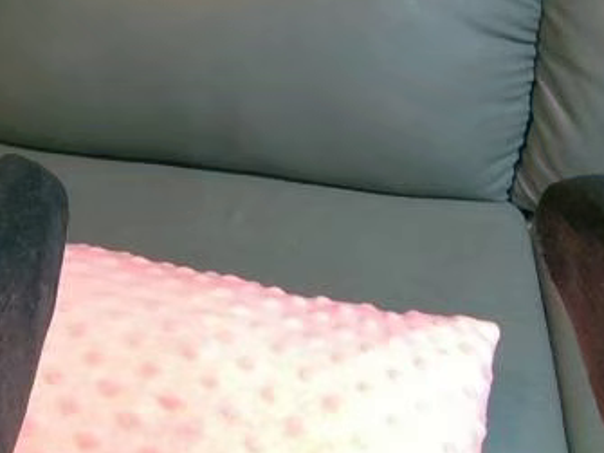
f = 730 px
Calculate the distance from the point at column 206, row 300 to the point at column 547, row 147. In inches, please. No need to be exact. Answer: 15
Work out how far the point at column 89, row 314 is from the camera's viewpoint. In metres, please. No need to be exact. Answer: 0.38
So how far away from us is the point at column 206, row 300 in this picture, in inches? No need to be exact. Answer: 16
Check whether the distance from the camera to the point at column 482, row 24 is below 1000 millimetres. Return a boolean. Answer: true
